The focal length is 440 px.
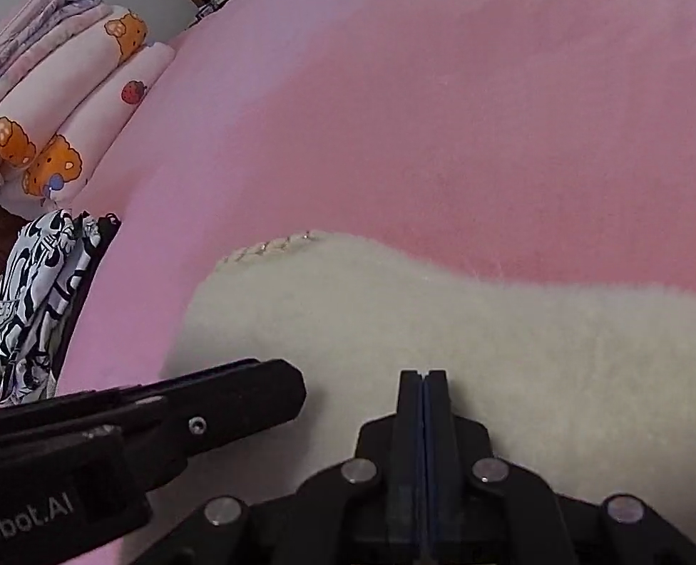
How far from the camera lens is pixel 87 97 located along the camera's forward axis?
98.3 centimetres

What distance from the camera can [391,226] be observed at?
219 millimetres

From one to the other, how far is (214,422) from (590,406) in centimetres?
11.1

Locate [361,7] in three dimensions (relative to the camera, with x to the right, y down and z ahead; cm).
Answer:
(0.4, -31.6, 44.1)

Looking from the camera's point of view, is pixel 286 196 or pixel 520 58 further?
pixel 286 196

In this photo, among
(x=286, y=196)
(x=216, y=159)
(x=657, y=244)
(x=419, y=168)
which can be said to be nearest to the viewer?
(x=657, y=244)

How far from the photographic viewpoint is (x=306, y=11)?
0.571m

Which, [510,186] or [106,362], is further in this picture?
[106,362]

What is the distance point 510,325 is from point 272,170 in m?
0.248

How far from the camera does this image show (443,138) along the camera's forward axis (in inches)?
9.13

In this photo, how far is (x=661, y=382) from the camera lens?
0.323 ft

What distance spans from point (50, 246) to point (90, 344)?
0.570 ft

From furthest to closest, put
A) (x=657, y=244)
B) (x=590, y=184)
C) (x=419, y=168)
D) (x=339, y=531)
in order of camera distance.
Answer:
(x=419, y=168) → (x=590, y=184) → (x=657, y=244) → (x=339, y=531)

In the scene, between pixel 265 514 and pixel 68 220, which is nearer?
pixel 265 514

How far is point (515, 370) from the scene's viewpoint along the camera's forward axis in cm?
12.5

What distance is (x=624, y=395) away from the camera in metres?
0.103

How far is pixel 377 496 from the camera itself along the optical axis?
0.078 m

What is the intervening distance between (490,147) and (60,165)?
3.631ft

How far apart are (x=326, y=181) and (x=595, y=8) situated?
0.216 metres

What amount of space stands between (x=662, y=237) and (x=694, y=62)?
0.372ft

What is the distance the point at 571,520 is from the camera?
0.066 m

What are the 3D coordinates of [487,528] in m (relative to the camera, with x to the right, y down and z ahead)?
(0.023, 0.045, 0.068)

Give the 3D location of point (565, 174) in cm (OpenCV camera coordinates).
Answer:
(9.3, -4.7, 17.1)
